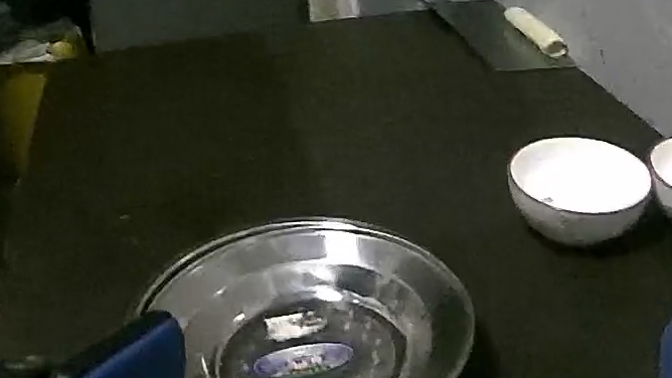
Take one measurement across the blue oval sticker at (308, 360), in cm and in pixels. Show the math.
Real span ≈ 4.9 cm
Endpoints: (252, 368), (352, 354)
Span in the image = √((352 - 252)² + (368 - 354)²) = 101 px
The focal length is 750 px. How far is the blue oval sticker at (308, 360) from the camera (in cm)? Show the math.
Depth = focal length × real span / span in the image = 750 × 4.9 / 101 = 36.4 cm
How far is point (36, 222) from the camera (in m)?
0.457
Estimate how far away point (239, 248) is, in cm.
39.2
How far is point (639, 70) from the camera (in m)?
0.590
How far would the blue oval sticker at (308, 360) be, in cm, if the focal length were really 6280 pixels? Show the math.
Depth = focal length × real span / span in the image = 6280 × 4.9 / 101 = 304.7 cm
